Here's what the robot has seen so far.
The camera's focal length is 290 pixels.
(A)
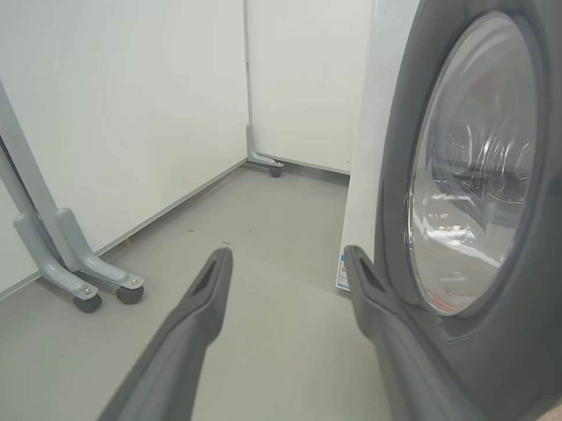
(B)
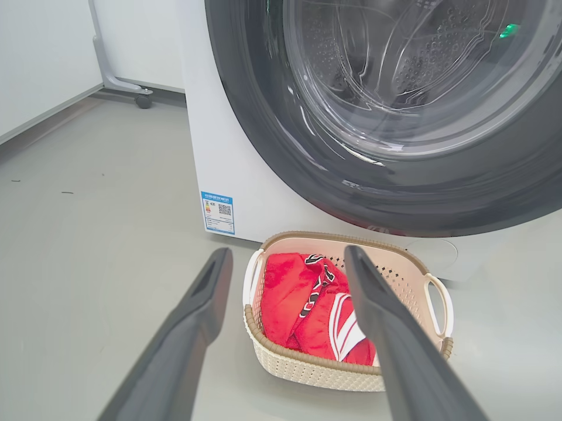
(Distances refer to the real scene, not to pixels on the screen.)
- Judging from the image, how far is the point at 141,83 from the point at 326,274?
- Approximately 1027 mm.
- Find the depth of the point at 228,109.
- Approximately 444 mm.
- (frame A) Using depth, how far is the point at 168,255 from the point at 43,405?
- Approximately 435 mm.
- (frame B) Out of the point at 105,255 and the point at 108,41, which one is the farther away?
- The point at 108,41.
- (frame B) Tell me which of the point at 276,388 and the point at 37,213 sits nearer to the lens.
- The point at 276,388.
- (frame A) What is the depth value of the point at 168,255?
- Approximately 832 mm.
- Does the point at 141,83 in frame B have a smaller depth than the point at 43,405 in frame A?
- No.
